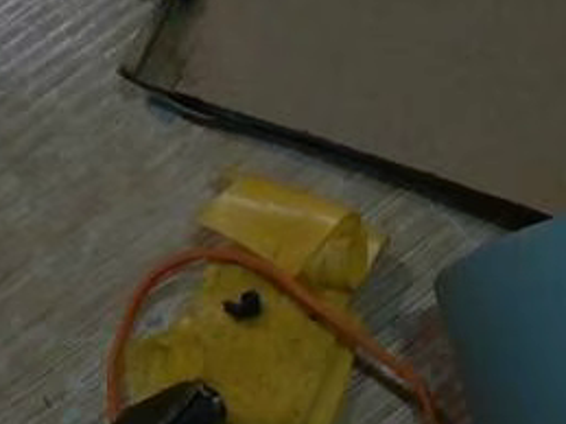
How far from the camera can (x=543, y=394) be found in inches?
3.87

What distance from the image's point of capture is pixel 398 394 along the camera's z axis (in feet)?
0.402

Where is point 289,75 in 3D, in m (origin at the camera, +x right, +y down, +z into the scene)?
(0.001, -0.021, 0.138)

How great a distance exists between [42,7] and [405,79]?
6.1 cm

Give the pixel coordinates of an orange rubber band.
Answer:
[401, 403]

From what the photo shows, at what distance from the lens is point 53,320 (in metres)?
0.134

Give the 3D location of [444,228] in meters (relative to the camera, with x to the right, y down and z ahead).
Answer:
(0.024, 0.002, 0.129)

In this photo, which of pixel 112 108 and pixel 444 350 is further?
pixel 112 108

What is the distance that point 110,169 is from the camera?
14.0cm

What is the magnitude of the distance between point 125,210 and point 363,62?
1.67 inches

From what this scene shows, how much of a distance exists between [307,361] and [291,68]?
0.045 metres

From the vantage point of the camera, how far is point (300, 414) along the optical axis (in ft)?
0.394

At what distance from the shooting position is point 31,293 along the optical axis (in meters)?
0.136

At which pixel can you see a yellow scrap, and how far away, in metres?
[265,335], 0.124 metres

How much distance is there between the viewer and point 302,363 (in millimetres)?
122

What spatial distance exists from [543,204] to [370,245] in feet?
0.083

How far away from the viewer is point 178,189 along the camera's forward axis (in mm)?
137

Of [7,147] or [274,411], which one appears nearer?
[274,411]
